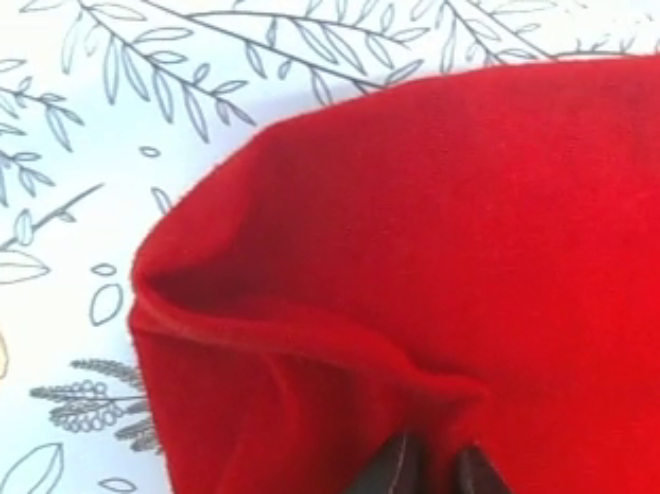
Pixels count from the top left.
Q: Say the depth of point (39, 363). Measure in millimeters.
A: 157 mm
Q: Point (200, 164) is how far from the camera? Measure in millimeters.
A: 144 mm
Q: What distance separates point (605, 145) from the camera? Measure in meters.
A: 0.130 m
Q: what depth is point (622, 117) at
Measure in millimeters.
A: 129 mm
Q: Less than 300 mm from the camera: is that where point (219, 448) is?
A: yes
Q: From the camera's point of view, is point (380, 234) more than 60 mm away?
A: yes
